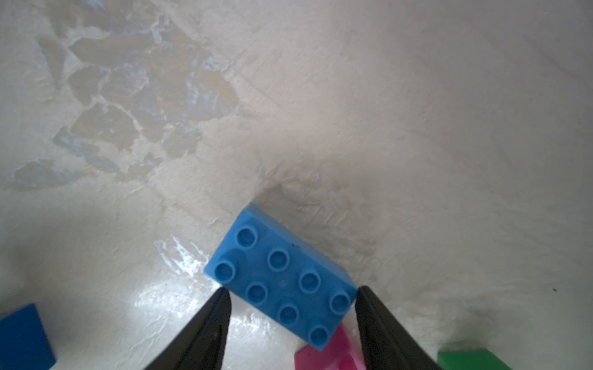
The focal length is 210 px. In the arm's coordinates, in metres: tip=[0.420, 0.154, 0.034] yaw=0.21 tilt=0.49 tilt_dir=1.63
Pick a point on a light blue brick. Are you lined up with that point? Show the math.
Light blue brick: pixel (282, 281)
Going straight down, the gripper lands at: (294, 302)
Offset right in the image ≈ -0.006 m
Offset up in the image ≈ 0.011 m
Image right, in the arm's axes = (cos(yaw), sin(yaw)) = (cos(0.21), sin(0.21)) = (0.978, 0.208)
Image up, in the arm's axes = (-sin(yaw), cos(yaw)) = (-0.208, 0.978)
Move = offset right × image right + offset up × image up = -0.006 × (0.978, 0.208) + 0.011 × (-0.208, 0.978) = (-0.008, 0.010) m
Goal = tip + move = (0.420, 0.154) + (-0.008, 0.010) = (0.412, 0.164) m
Distance to move = √((-0.008)² + 0.010²) = 0.013 m
Lined up (within 0.02 m)? 0.013 < 0.02, so yes
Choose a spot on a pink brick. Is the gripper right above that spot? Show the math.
Pink brick: pixel (330, 358)
Going straight down, the gripper lands at: (294, 302)
Offset right in the image ≈ 0.017 m
Offset up in the image ≈ -0.026 m
Image right, in the arm's axes = (cos(yaw), sin(yaw)) = (cos(0.21), sin(0.21)) = (0.978, 0.208)
Image up, in the arm's axes = (-sin(yaw), cos(yaw)) = (-0.208, 0.978)
Move = offset right × image right + offset up × image up = 0.017 × (0.978, 0.208) + (-0.026) × (-0.208, 0.978) = (0.022, -0.022) m
Goal = tip + move = (0.420, 0.154) + (0.022, -0.022) = (0.442, 0.132) m
Distance to move = √(0.022² + (-0.022)²) = 0.031 m
Lined up (within 0.02 m)? 0.031 ≥ 0.02, so no
